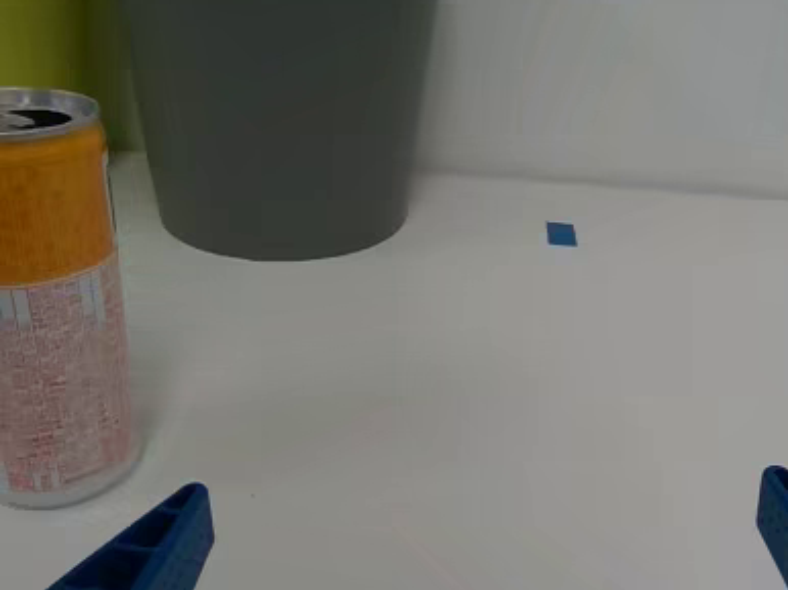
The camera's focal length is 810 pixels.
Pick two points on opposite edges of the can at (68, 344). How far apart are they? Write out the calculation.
Actual size ≈ 13.6 cm
Edges: (68, 92), (68, 503)
Apparent size = 503 − 92 = 411 px
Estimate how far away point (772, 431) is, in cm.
35.3
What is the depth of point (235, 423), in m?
0.324
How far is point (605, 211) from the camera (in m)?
0.587
